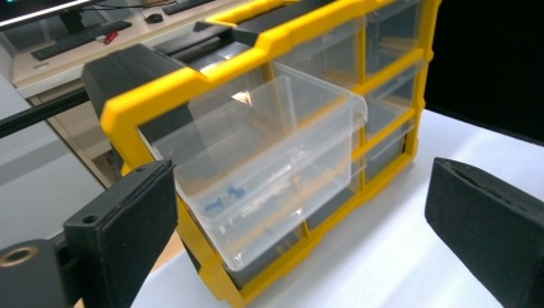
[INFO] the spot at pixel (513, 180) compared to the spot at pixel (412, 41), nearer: The spot at pixel (412, 41).
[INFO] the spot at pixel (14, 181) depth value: 113.2 centimetres.
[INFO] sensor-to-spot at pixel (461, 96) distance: 114.6 centimetres.
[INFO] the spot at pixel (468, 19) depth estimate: 100.4 centimetres.
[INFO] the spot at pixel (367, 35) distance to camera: 29.6 centimetres.
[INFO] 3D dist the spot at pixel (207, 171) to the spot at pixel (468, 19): 121.0 centimetres.
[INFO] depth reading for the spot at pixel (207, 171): 20.9 centimetres.
